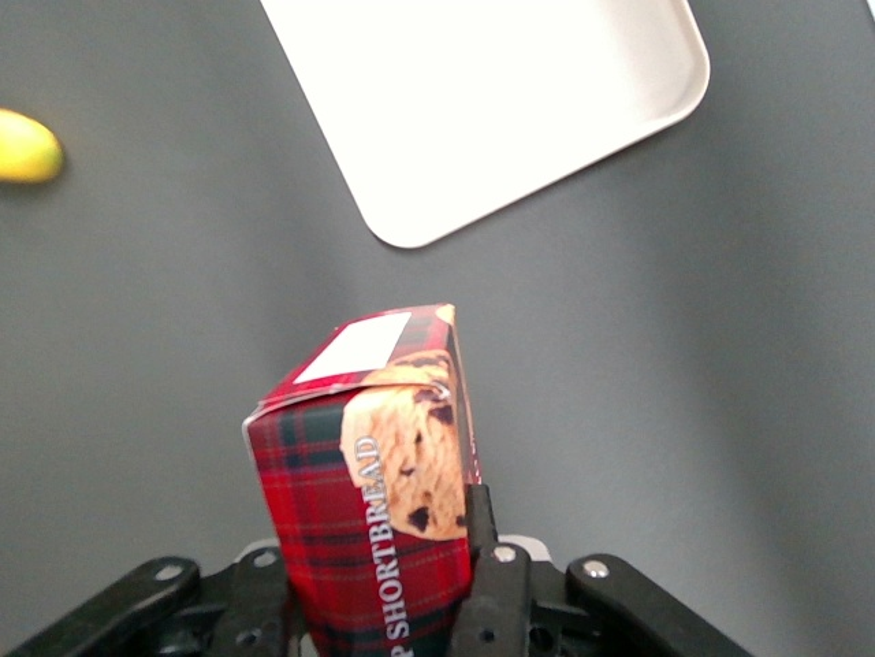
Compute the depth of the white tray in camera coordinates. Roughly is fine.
0.38 m or so.

